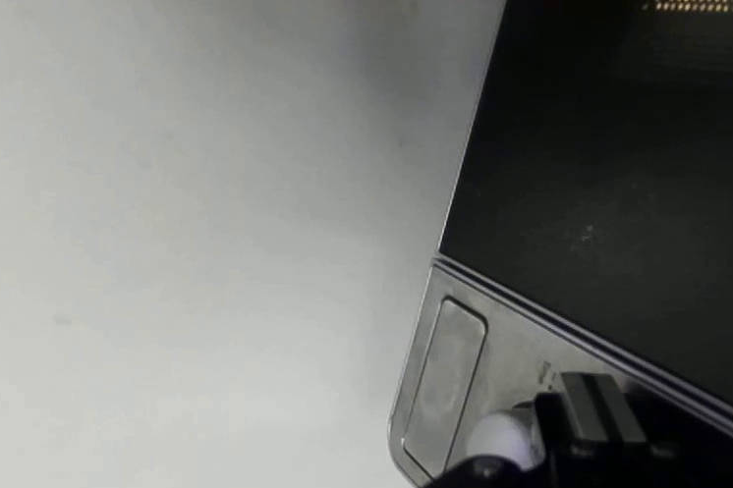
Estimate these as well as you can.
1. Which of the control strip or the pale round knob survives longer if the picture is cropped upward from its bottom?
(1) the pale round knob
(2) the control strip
2
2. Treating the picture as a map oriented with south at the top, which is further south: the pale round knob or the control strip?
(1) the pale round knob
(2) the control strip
2
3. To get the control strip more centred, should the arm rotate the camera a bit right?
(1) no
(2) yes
2
